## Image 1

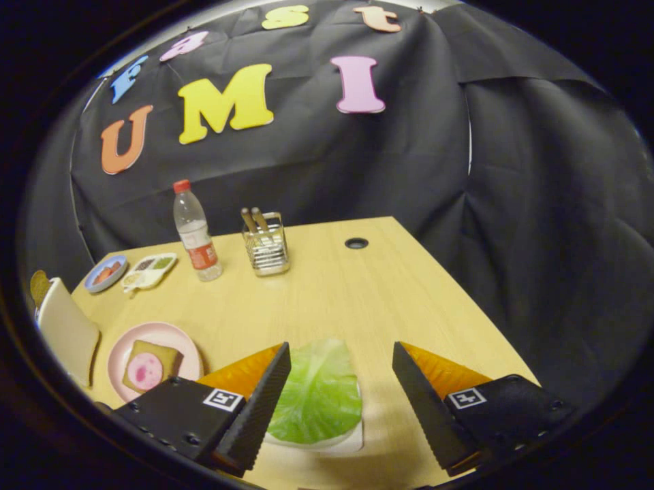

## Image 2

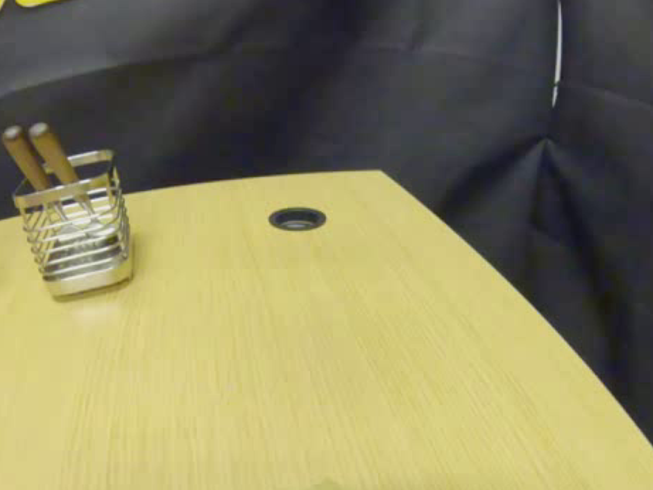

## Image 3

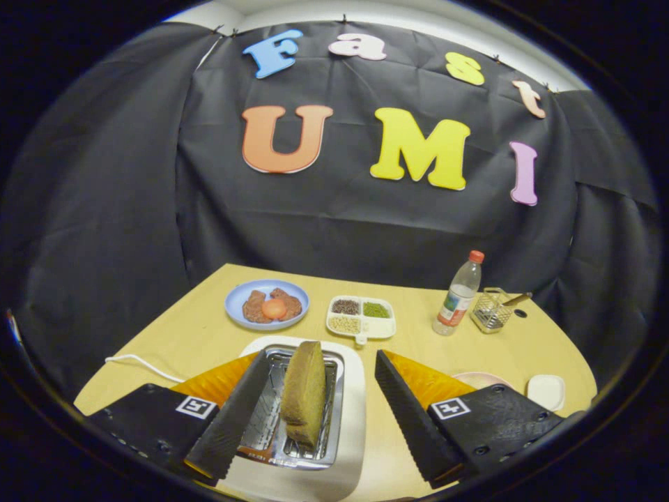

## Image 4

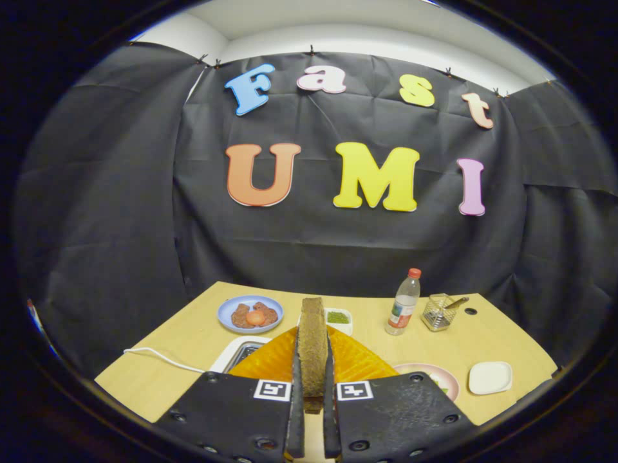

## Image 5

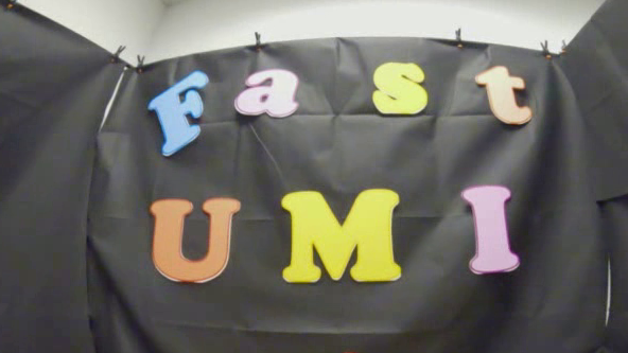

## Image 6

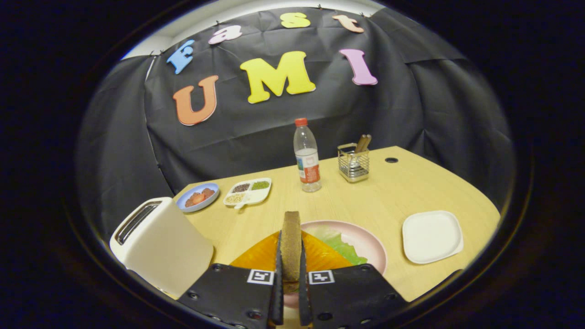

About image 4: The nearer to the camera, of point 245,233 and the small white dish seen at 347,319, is the small white dish seen at 347,319.
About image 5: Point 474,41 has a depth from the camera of 118.9 centimetres.
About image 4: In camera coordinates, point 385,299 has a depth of 70.3 centimetres.
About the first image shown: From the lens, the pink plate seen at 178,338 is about 23.7 centimetres away.
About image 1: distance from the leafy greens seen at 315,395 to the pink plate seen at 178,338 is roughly 21.7 centimetres
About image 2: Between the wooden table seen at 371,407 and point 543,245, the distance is 68.8 centimetres.
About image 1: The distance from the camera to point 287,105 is 57.7 centimetres.
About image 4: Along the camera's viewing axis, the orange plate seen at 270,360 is 8.6 centimetres out.
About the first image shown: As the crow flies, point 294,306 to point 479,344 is 29.5 centimetres.
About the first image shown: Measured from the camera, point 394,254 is 46.3 centimetres away.
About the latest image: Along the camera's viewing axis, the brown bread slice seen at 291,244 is 9.8 centimetres out.
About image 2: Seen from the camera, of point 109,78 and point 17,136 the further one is point 109,78.
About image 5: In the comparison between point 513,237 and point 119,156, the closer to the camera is point 513,237.
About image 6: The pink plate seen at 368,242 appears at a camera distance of 19.4 centimetres.
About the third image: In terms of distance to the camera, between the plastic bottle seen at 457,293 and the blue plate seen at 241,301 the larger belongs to the blue plate.
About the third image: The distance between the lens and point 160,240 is 61.1 centimetres.
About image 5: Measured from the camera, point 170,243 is 104.8 centimetres away.
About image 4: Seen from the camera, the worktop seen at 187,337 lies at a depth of 40.5 centimetres.
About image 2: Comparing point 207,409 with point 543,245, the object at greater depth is point 543,245.
